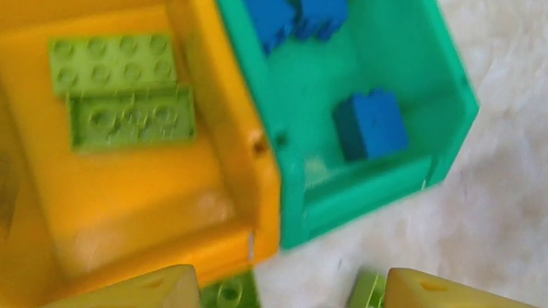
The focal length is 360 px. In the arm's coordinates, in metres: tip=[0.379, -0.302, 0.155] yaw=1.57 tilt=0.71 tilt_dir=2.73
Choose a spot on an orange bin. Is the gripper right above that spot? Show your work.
Orange bin: at (221, 251)
Going straight down, the gripper lands at: (229, 253)
Gap right in the picture ≈ -0.004 m
Gap up in the picture ≈ 0.002 m
Picture right, in the arm's axes = (cos(yaw), sin(yaw)) = (cos(1.57), sin(1.57)) = (0.001, 1.000)
Picture up, in the arm's axes = (-sin(yaw), cos(yaw)) = (-1.000, 0.001)
Move = gap right * picture right + gap up * picture up = -0.004 * (0.001, 1.000) + 0.002 * (-1.000, 0.001) = (-0.002, -0.004) m
Target = tip + move = (0.379, -0.302) + (-0.002, -0.004) = (0.377, -0.306) m
Distance to move = sqrt((-0.002)^2 + (-0.004)^2) = 0.004 m
Lined up (within 0.02 m)? 0.004 < 0.02, so yes
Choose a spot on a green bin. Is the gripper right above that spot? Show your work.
Green bin: at (369, 195)
Going straight down, the gripper lands at: (229, 253)
Gap right in the picture ≈ 0.080 m
Gap up in the picture ≈ 0.031 m
Picture right, in the arm's axes = (cos(yaw), sin(yaw)) = (cos(1.57), sin(1.57)) = (0.001, 1.000)
Picture up, in the arm's axes = (-sin(yaw), cos(yaw)) = (-1.000, 0.001)
Move = gap right * picture right + gap up * picture up = 0.080 * (0.001, 1.000) + 0.031 * (-1.000, 0.001) = (-0.031, 0.080) m
Target = tip + move = (0.379, -0.302) + (-0.031, 0.080) = (0.348, -0.222) m
Distance to move = sqrt((-0.031)^2 + 0.080^2) = 0.086 m
Lined up (within 0.02 m)? 0.086 >= 0.02, so no
